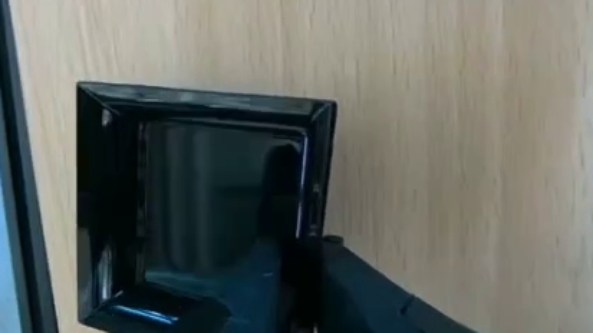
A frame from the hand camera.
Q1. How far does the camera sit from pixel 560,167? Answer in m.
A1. 0.102 meters

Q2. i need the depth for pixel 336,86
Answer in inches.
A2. 4.5 inches

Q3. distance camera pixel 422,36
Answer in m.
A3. 0.106 meters

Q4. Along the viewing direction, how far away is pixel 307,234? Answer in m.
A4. 0.102 meters

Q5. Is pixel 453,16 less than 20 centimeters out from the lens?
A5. yep

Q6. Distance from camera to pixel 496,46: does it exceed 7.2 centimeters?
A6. yep

